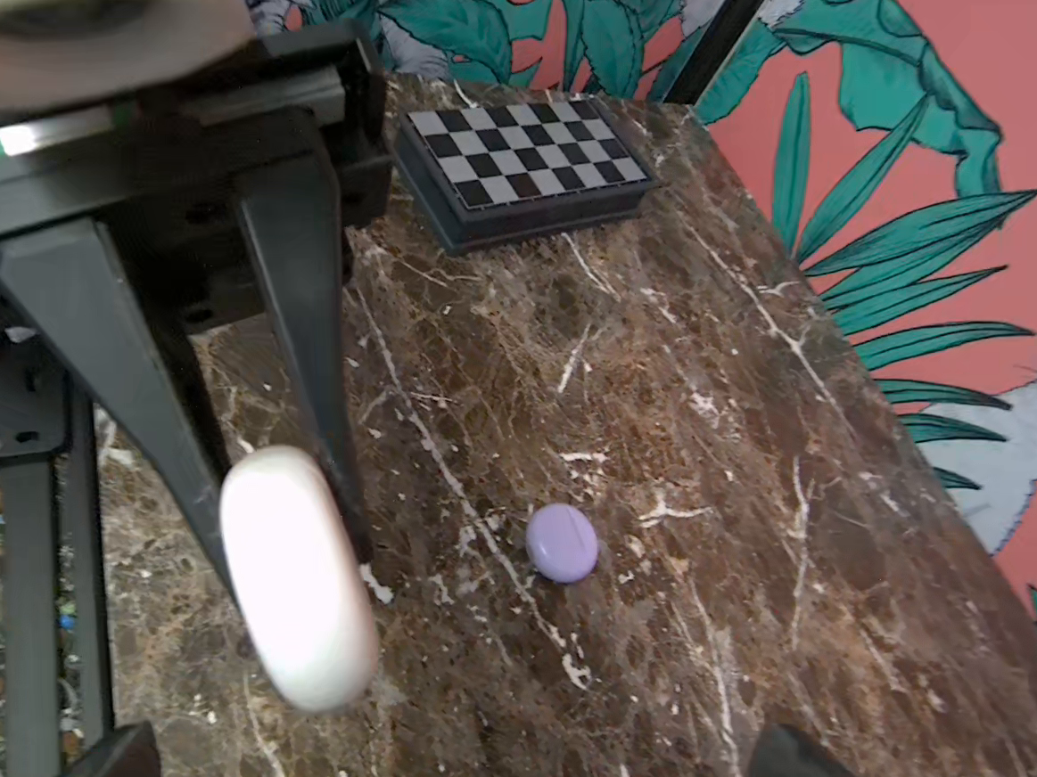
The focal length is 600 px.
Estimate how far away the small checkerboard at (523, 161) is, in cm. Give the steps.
Physical span ~ 13.2 cm
Edge pixels: (512, 104), (538, 235)
Span in pixels = sqrt((538 - 512)**2 + (235 - 104)**2) = 134 px
Depth = focal length * physical span / span in pixels = 600 * 13.2 / 134 = 59.1 cm
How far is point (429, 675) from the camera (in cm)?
34.4
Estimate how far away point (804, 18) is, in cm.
68.2
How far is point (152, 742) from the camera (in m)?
0.093
